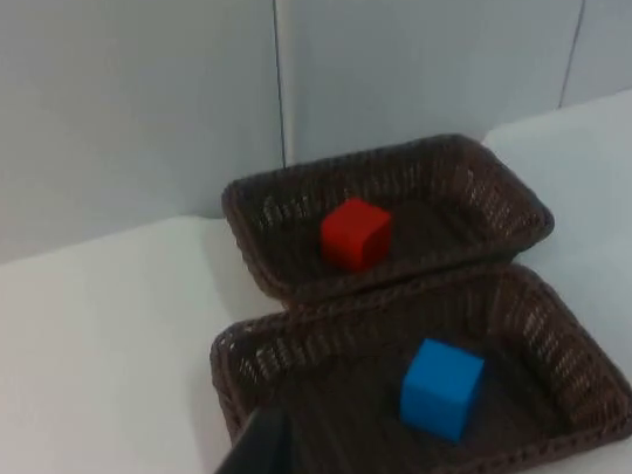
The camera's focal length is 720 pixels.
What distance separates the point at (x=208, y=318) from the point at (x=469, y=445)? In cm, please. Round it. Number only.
27
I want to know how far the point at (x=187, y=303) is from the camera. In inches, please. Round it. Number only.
28
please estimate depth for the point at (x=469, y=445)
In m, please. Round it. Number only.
0.56
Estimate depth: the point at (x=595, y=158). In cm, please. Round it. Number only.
88
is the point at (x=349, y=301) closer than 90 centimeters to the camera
yep
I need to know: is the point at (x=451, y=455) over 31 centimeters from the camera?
yep
